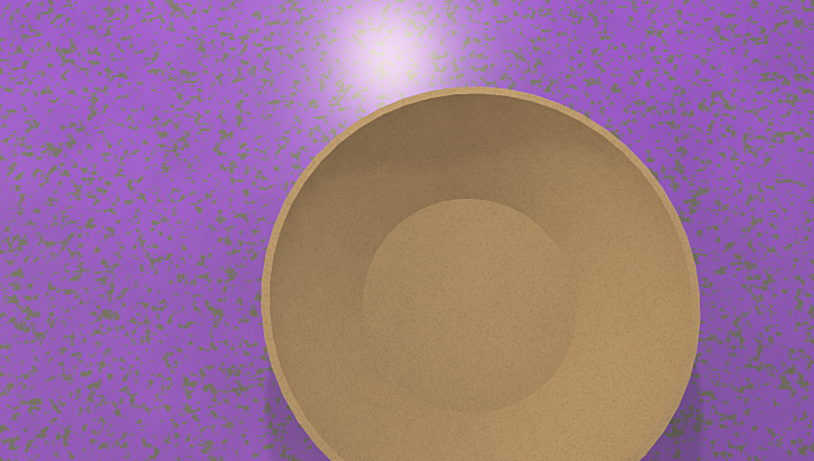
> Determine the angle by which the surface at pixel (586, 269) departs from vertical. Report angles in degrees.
roughly 49 deg
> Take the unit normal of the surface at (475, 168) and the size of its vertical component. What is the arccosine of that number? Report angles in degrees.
roughly 43 deg
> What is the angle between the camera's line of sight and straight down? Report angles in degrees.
roughly 14 deg
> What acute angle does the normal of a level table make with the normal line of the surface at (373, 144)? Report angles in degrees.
roughly 56 deg
